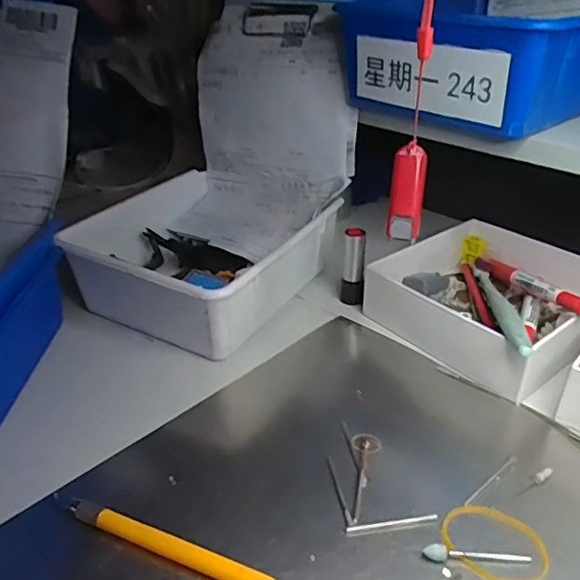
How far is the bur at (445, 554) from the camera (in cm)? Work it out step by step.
Opposite edges: (422, 555), (530, 556)
Physical size parallel to the image plane ≈ 4.8 cm
Apparent size = √((530 - 422)² + (556 - 555)²) = 108 px
Focal length ≈ 560 px
Distance = focal length × physical size / apparent size = 560 × 4.8 / 108 = 24.9 cm
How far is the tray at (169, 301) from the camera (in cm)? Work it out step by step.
Opposite edges: (56, 236), (308, 283)
Physical size parallel to the image plane ≈ 20.3 cm
Apparent size = √((308 - 56)² + (283 - 236)²) = 256 px
Distance = focal length × physical size / apparent size = 560 × 20.3 / 256 = 44.4 cm
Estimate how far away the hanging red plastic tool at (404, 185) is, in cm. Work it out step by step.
Opposite edges: (413, 140), (401, 240)
Physical size parallel to the image plane ≈ 4.9 cm
Apparent size = √((413 - 401)² + (240 - 140)²) = 101 px
Distance = focal length × physical size / apparent size = 560 × 4.9 / 101 = 27.2 cm
